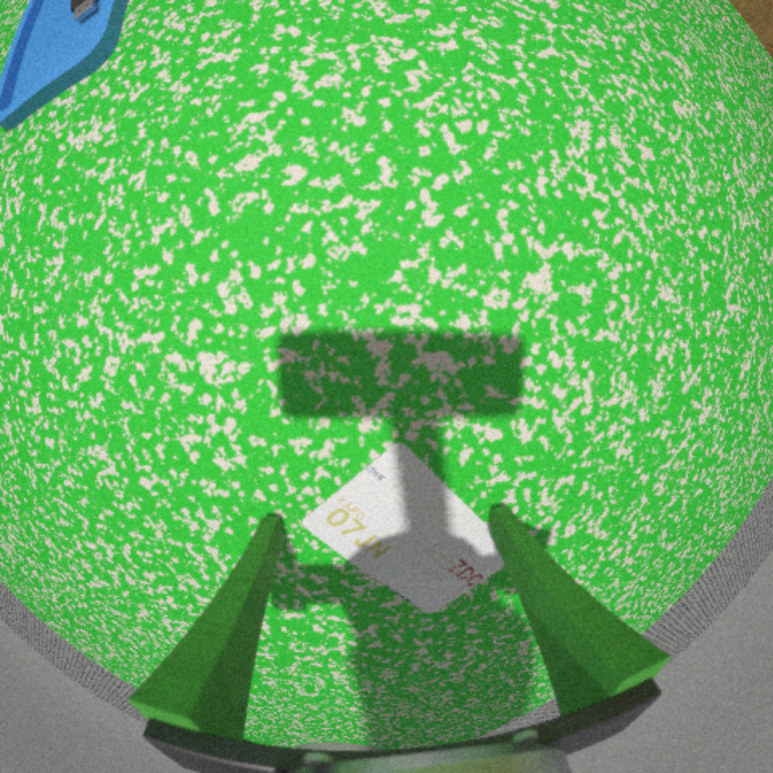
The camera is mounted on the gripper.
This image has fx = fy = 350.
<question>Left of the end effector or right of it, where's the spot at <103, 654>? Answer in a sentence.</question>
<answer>To grasp the spot at <103, 654>, the jaws have to slide left.</answer>
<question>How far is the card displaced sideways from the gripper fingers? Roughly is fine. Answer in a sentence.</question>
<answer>To line the gripper up with the card, it needs to move 9mm to the right.</answer>
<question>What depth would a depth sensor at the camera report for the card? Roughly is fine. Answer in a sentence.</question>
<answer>From the viewpoint of this photo, the card is 137mm away.</answer>
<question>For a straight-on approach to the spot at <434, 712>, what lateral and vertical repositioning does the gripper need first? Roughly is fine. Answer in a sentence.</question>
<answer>For the TCP to aim directly at the spot at <434, 712>, the required in-plane correction is 42mm to the right and 206mm down.</answer>
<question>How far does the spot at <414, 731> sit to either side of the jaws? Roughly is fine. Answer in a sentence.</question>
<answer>Measured left/right from the fingertips, the spot at <414, 731> sits 30mm to the right.</answer>
